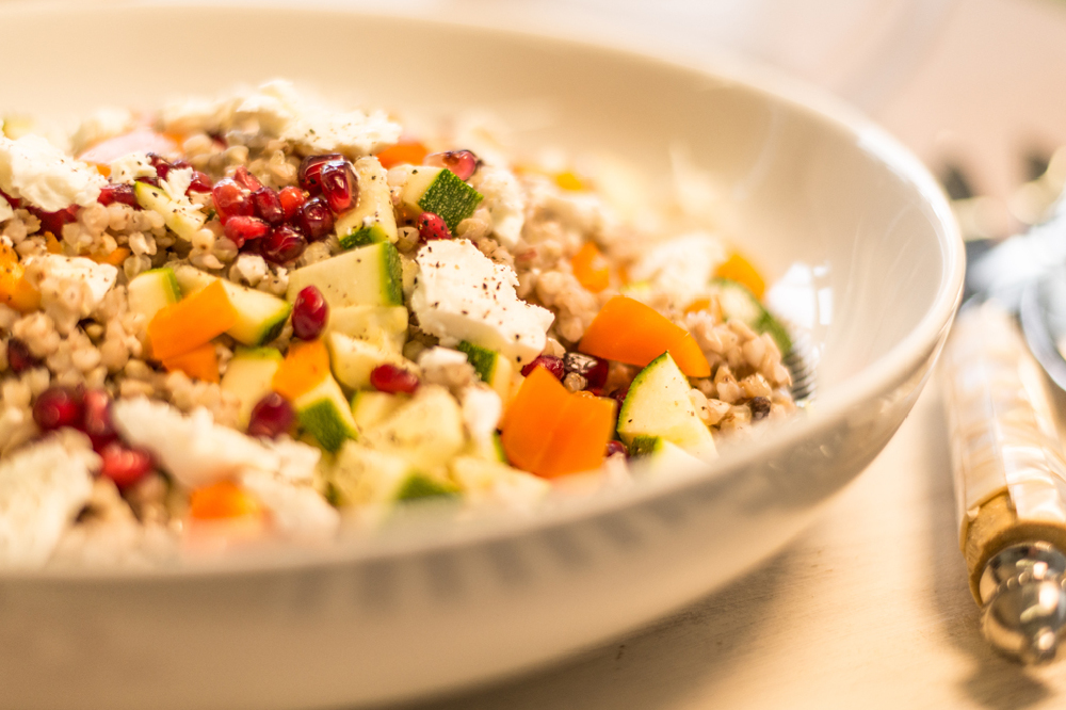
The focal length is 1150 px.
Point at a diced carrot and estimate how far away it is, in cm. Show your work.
Position in the image: (641, 337)
Opposite edges: (592, 322), (710, 366)
Apparent size = sqrt((710 - 592)^2 + (366 - 322)^2) = 126 px
Actual size ≈ 2.4 cm
Depth = focal length * actual size / apparent size = 1150 * 2.4 / 126 = 21.9 cm
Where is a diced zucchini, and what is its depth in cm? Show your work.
Position in the image: (246, 305)
Opposite edges: (176, 269), (280, 329)
Apparent size = sqrt((280 - 176)^2 + (329 - 269)^2) = 120 px
Actual size ≈ 2.1 cm
Depth = focal length * actual size / apparent size = 1150 * 2.1 / 120 = 20.1 cm
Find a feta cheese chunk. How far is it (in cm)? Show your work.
Position in the image: (191, 442)
Opposite edges: (112, 415), (276, 470)
Apparent size = sqrt((276 - 112)^2 + (470 - 415)^2) = 173 px
Actual size ≈ 2.6 cm
Depth = focal length * actual size / apparent size = 1150 * 2.6 / 173 = 17.3 cm
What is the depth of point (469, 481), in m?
0.18
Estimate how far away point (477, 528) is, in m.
0.14
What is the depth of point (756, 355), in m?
0.23
